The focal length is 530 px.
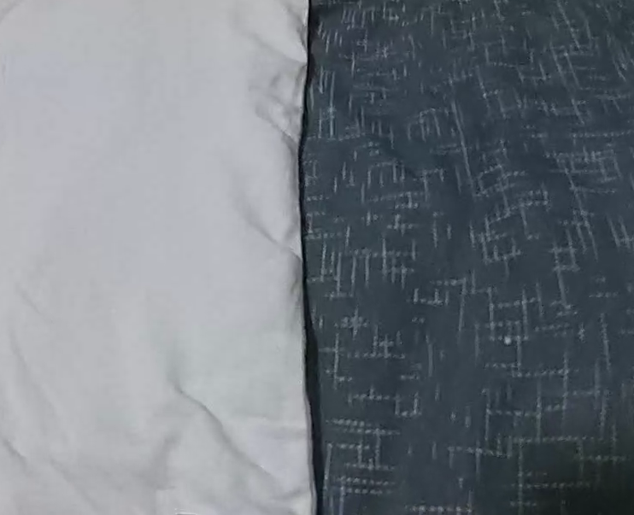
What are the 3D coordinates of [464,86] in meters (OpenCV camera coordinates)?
(0.058, -0.071, 0.198)

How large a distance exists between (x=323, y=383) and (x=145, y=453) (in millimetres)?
64

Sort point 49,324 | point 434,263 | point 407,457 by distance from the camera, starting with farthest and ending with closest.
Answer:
point 49,324
point 434,263
point 407,457

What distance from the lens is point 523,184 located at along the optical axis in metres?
0.17

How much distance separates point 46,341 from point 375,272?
134 millimetres

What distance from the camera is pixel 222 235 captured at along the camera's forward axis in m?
0.19

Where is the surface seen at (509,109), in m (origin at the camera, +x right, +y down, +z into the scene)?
(0.072, -0.059, 0.185)

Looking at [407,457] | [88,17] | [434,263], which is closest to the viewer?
[407,457]

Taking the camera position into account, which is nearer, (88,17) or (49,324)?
(49,324)

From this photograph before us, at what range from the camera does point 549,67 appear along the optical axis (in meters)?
0.19

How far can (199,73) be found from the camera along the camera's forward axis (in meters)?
0.24

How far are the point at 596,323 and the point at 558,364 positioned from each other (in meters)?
0.02

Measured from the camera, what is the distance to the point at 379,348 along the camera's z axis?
155mm

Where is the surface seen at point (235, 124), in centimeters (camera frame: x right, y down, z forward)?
(-3.3, -5.7, 21.6)

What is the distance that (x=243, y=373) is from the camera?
161 millimetres

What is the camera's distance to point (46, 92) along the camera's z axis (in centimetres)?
27.7

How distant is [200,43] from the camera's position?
250mm

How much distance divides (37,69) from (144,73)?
0.10 metres

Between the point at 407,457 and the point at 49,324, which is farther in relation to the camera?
the point at 49,324

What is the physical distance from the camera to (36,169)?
0.25 meters

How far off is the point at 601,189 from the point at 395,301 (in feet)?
0.27

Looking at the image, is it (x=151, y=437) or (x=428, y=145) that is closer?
(x=151, y=437)

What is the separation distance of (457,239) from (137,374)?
4.63 inches
